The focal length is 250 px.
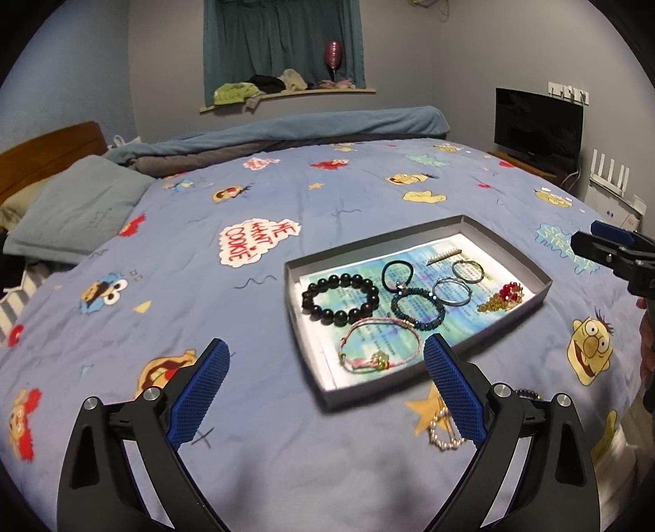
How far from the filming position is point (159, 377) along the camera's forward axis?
20.7cm

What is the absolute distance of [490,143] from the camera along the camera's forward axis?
4.911ft

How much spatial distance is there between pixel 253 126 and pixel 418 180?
0.848 meters

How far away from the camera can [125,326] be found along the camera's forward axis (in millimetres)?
268

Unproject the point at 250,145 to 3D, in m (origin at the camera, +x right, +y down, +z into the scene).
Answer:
(-0.349, -0.567, 1.011)

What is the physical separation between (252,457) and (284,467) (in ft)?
0.087

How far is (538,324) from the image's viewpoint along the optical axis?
21.2 cm

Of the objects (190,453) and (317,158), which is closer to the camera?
(190,453)

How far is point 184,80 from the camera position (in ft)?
4.751

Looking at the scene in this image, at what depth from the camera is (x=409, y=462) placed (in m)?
0.148

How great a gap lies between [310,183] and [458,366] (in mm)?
632

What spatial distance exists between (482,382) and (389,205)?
0.461 meters

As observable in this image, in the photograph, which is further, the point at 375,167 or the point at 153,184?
the point at 153,184

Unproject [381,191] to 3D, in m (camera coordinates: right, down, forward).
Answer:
(0.125, -0.184, 0.556)

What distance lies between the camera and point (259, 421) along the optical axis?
0.180 meters

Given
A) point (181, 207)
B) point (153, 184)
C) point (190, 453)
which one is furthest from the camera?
point (153, 184)

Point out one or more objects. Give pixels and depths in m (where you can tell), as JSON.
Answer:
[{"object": "bed cover", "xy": [287, 197], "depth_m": 0.582}, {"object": "shallow grey tray", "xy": [508, 299], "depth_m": 0.243}, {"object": "teal bead bracelet", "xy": [418, 313]}, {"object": "black hair tie", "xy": [396, 276]}, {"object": "pearl chain", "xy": [444, 430]}, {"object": "black bead bracelet", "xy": [340, 298]}]

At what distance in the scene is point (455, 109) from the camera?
175.3 centimetres
